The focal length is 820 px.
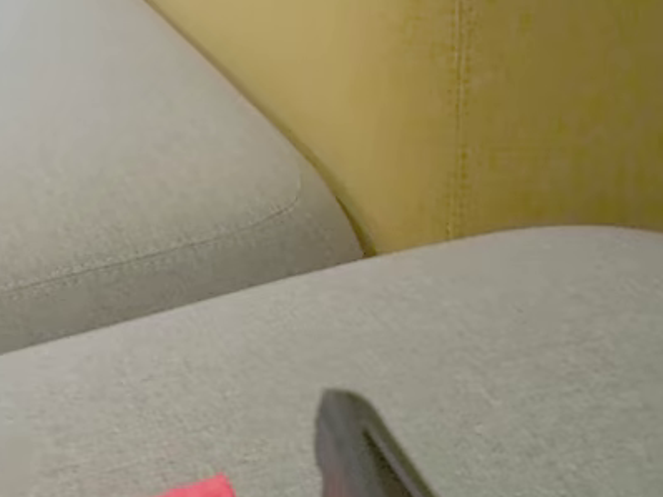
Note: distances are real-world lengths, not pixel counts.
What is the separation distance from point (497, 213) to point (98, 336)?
25.5cm

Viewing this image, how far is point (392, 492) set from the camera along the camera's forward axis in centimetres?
9.4

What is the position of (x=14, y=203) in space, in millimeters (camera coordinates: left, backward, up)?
(201, -502, 31)

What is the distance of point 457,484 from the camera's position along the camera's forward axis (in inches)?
9.67

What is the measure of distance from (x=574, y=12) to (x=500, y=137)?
69 millimetres

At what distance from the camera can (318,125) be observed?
61.0 centimetres

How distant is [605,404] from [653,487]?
0.039m

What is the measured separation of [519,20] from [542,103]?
4.8cm

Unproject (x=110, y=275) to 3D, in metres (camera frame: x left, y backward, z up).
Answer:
(0.129, -0.472, -0.014)

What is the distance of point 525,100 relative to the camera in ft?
1.580

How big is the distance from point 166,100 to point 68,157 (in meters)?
0.122

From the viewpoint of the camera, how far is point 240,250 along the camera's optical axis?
0.505 m

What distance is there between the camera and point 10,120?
62.6cm

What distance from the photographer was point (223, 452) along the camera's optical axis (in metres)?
0.260

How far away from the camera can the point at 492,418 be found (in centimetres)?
27.5

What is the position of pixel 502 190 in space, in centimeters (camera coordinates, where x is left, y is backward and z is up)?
(-9.3, -50.6, 3.1)

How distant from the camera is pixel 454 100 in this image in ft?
1.595
